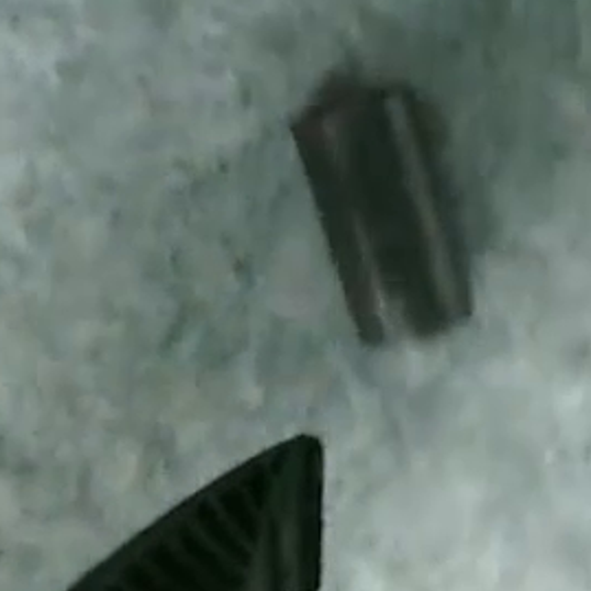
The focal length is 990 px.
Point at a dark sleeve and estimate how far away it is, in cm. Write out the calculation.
Location: (385, 209)
Edge pixels: (347, 72), (429, 334)
Apparent span = sqrt((429 - 347)^2 + (334 - 72)^2) = 275 px
Actual span ≈ 4.1 cm
Distance = focal length * actual span / apparent span = 990 * 4.1 / 275 = 14.8 cm
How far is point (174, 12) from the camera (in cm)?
14.3
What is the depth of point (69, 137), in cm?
14.6
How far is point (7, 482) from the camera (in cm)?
15.8
